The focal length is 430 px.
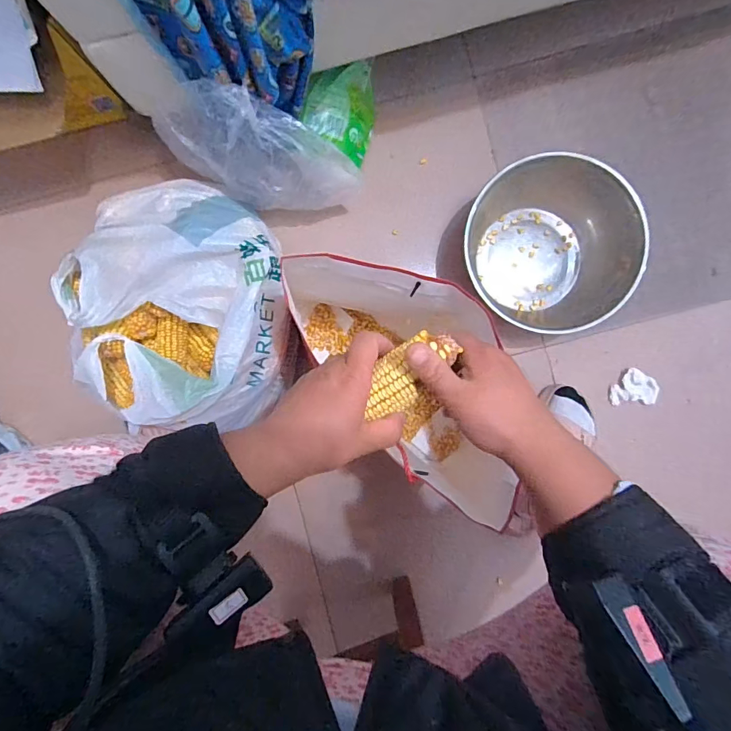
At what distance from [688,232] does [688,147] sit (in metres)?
0.15

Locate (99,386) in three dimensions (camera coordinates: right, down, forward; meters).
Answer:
(-0.394, 0.030, 0.611)

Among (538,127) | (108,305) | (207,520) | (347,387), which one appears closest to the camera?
(207,520)

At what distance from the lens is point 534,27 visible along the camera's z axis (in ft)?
2.43

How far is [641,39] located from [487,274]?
0.48m

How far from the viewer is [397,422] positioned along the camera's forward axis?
1.139 feet

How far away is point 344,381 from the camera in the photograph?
325 mm

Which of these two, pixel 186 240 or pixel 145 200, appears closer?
pixel 186 240

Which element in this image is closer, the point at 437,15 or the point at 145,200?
the point at 145,200

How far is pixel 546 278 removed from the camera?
2.578 feet

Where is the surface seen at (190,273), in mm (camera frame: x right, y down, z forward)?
(-244, -128, 579)

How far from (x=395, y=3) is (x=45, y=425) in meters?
0.98

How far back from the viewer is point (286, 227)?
2.555ft

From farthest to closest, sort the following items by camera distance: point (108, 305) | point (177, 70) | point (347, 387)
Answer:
point (108, 305), point (177, 70), point (347, 387)

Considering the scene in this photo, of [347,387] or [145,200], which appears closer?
[347,387]

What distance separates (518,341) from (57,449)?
708mm

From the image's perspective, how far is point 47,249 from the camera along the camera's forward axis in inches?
31.72

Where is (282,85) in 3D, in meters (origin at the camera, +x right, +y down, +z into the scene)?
(-0.121, -0.404, 0.609)

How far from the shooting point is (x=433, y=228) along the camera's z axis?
777mm

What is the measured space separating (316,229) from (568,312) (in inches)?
18.48

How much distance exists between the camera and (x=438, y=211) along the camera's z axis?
30.53 inches

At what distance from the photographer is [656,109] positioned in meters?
0.79

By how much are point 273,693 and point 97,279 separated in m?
0.59
